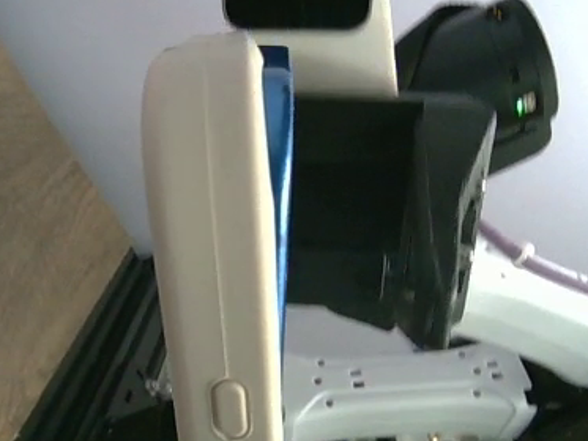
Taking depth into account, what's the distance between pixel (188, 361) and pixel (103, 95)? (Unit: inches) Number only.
26.0
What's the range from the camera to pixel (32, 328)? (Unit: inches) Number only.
18.5
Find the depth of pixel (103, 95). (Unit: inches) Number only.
26.7
